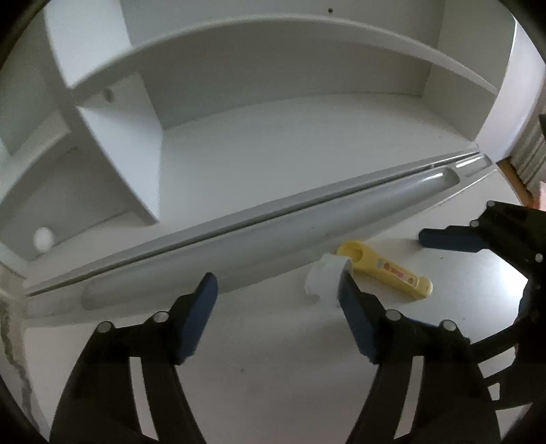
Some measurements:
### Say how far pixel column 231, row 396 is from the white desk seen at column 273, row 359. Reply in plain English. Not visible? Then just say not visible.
Somewhere around 3.6 centimeters.

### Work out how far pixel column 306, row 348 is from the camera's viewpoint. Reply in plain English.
10.8 centimeters from the camera.

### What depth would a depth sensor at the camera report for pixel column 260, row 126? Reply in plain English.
21.3 centimeters, roughly.

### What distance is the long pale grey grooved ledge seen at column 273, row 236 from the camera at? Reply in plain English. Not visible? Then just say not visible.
Looks like 14.8 centimeters.

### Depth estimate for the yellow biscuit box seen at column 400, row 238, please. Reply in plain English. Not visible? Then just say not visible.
not visible

